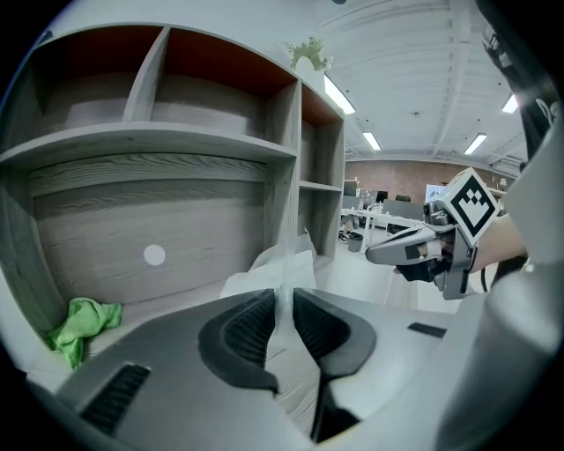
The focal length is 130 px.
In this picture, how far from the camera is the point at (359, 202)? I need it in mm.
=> approx. 2194 millimetres
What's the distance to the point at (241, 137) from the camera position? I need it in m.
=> approx. 0.185 metres
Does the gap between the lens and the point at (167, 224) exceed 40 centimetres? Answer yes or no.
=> no
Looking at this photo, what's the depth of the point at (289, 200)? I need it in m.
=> approx. 0.310 metres
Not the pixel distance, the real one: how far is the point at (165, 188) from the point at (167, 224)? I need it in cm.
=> approx. 7.7 centimetres
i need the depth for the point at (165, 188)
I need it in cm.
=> approx. 21.8 centimetres
